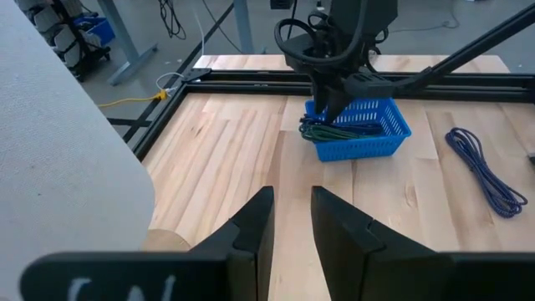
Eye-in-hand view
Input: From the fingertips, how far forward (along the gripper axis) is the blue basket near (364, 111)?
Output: Around 392 millimetres
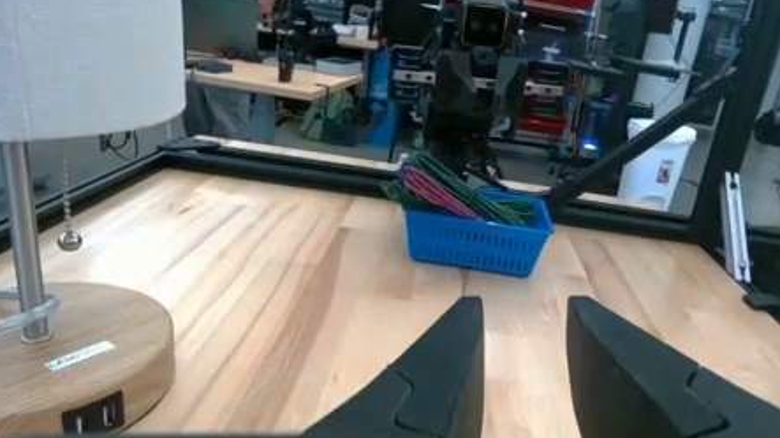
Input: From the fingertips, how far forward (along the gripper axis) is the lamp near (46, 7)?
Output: Around 138 millimetres
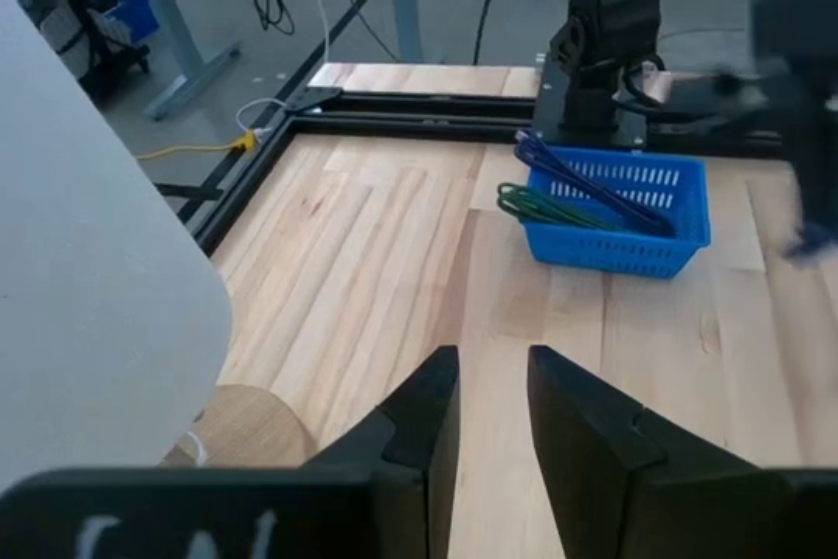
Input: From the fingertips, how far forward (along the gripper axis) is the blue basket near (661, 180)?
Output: Around 385 millimetres
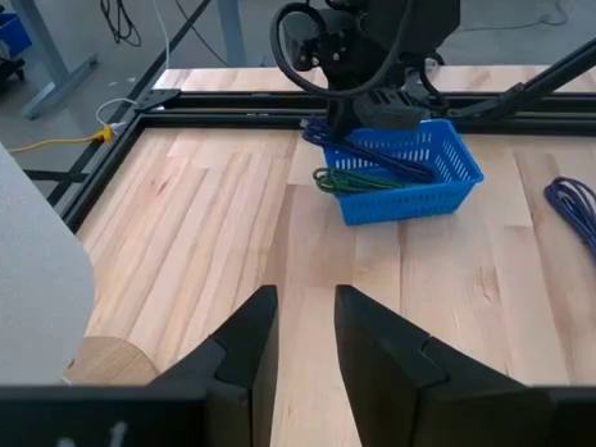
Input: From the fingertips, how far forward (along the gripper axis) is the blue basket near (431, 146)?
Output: Around 397 millimetres
